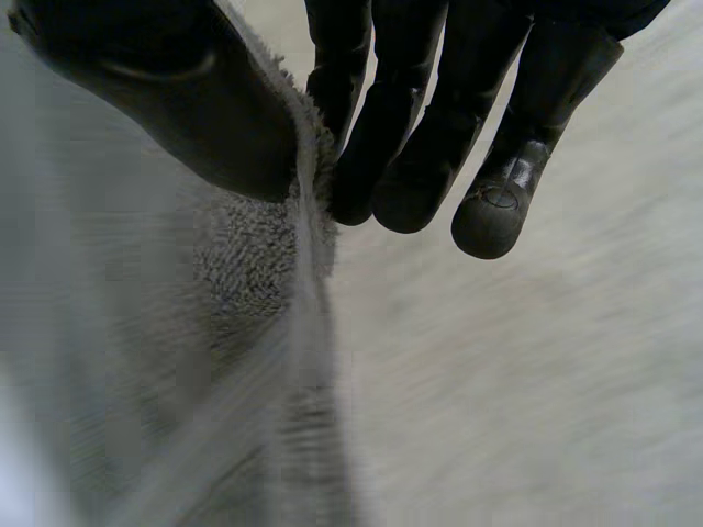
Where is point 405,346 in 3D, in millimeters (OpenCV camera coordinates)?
(76, 113, 566)

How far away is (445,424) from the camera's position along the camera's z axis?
0.548 metres

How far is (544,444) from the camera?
53.3 cm

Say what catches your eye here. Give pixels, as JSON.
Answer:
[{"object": "fluffy grey terry towel", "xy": [243, 265]}]

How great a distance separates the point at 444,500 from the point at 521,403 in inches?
6.05

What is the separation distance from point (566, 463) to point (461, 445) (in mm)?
127

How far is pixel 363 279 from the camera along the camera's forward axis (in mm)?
590

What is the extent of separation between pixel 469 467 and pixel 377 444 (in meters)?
0.118

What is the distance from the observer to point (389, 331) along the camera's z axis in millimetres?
572

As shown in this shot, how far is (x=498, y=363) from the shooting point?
0.551 m

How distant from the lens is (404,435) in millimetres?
548

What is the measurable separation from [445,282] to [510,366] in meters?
0.133

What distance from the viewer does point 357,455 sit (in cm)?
55.4

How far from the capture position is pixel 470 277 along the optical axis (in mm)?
567

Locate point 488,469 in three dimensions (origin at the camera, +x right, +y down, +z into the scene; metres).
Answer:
(0.175, 0.261, 0.535)
